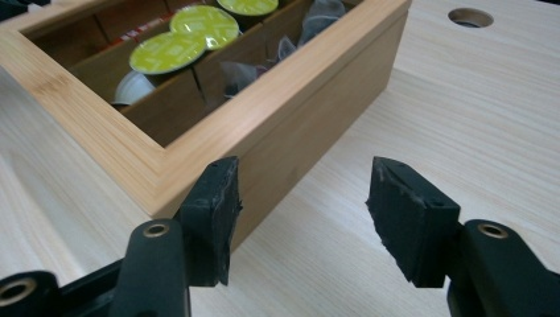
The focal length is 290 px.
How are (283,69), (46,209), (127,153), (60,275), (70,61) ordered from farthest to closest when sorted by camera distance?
(70,61) > (46,209) > (60,275) > (283,69) > (127,153)

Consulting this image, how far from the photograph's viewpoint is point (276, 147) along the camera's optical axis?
0.534 ft

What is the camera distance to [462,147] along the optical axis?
228 mm

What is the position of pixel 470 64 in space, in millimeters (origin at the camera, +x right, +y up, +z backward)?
(197, 97, -293)

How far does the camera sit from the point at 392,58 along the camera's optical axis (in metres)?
0.248

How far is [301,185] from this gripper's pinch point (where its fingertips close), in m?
0.104

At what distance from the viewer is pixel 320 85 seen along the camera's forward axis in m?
0.164

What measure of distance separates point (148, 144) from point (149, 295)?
97 mm

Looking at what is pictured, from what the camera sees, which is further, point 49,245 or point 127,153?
point 49,245

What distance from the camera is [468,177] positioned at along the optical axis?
0.691 feet

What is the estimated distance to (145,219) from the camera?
20.4 centimetres

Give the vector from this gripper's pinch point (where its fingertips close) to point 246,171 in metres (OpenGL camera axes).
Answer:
(-0.026, 0.000, -0.037)

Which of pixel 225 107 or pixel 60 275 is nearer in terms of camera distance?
pixel 225 107

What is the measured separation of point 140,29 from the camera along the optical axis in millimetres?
258

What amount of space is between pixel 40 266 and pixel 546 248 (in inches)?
12.72

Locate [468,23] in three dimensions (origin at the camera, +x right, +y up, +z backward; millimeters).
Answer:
(240, 172, -362)

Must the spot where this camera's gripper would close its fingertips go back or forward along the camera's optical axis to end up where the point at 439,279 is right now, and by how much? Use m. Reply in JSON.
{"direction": "back", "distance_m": 0.038}

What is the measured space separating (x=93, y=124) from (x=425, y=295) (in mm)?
202

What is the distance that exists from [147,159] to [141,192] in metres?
0.017

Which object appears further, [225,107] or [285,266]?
[285,266]

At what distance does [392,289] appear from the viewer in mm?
167

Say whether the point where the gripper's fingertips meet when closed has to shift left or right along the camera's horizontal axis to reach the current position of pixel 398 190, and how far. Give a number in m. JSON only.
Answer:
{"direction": "right", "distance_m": 0.024}

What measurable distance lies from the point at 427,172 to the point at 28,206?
0.999ft

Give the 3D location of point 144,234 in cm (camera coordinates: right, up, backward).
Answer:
(-3.0, -1.7, -6.4)

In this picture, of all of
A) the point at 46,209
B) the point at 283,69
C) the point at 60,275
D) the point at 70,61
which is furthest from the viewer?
the point at 70,61

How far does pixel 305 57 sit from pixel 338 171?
3.65 inches

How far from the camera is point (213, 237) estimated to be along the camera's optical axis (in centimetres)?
6.9
